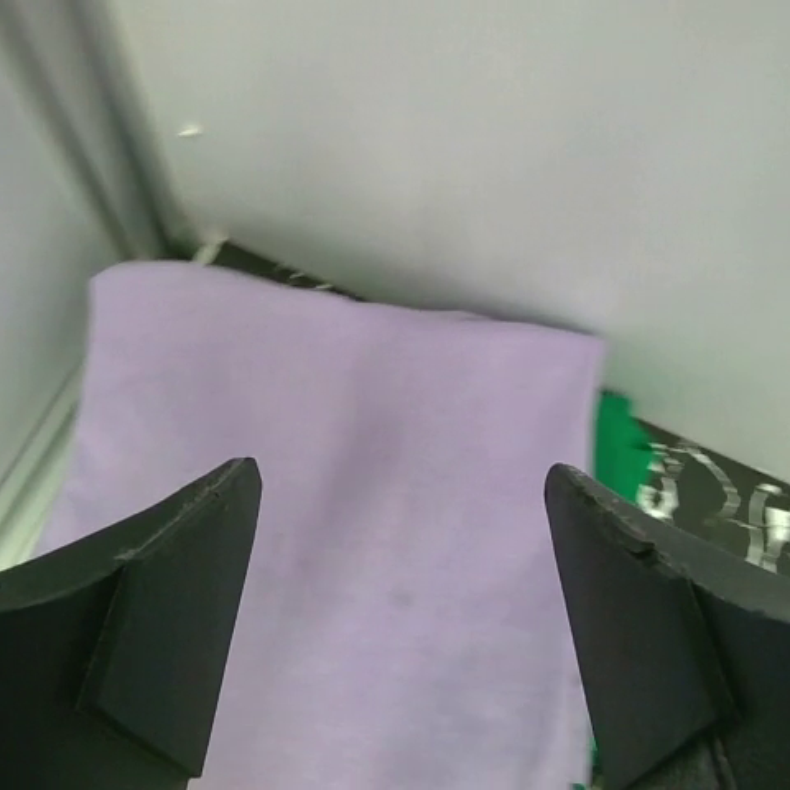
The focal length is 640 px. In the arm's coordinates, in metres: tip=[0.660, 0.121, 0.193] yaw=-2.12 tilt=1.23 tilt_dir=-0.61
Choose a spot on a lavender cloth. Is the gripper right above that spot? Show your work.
Lavender cloth: at (402, 659)
Going straight down, the gripper lands at: (355, 555)
Gap right in the picture ≈ 0.021 m
Gap up in the picture ≈ -0.041 m
Picture right, in the arm's axes = (cos(yaw), sin(yaw)) = (cos(-2.12), sin(-2.12)) = (-0.522, -0.853)
Picture up, in the arm's axes = (-sin(yaw), cos(yaw)) = (0.853, -0.522)
Move = gap right × picture right + gap up × picture up = 0.021 × (-0.522, -0.853) + (-0.041) × (0.853, -0.522) = (-0.046, 0.003) m
Target = tip + move = (0.660, 0.121) + (-0.046, 0.003) = (0.614, 0.124) m
Distance to move = √((-0.046)² + 0.003²) = 0.046 m
Lined up (within 0.02 m)? 0.046 ≥ 0.02, so no
